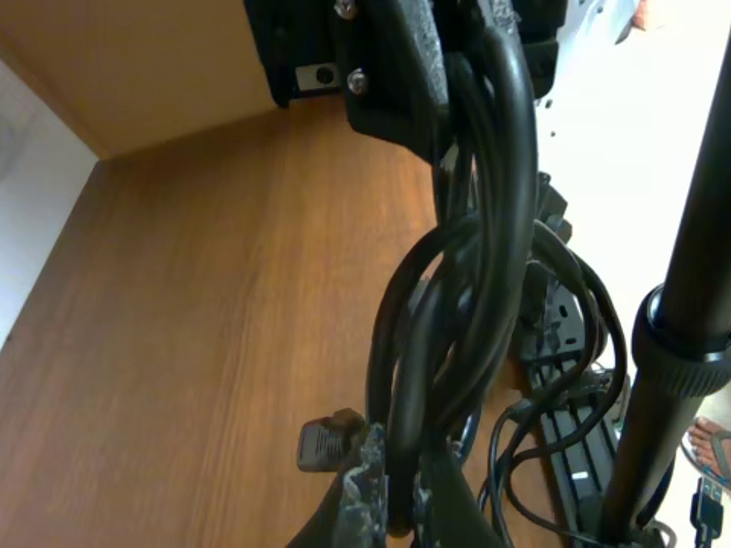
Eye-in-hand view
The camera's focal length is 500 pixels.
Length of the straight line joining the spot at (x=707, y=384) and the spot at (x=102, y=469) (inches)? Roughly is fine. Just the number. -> 25
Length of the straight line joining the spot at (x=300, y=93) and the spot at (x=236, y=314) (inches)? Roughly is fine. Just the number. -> 21
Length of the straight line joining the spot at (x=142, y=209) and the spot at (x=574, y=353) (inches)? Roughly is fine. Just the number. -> 30
